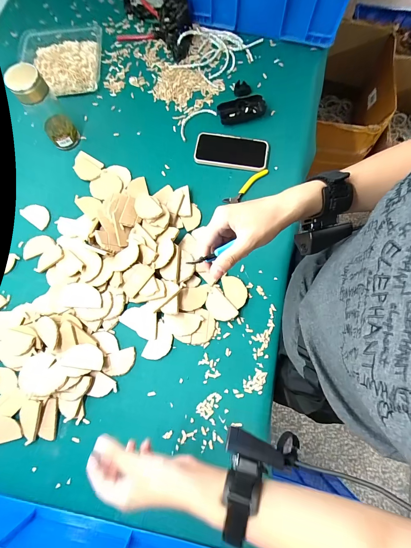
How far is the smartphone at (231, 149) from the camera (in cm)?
58.9
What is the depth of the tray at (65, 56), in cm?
67.0
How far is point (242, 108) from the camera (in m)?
0.60
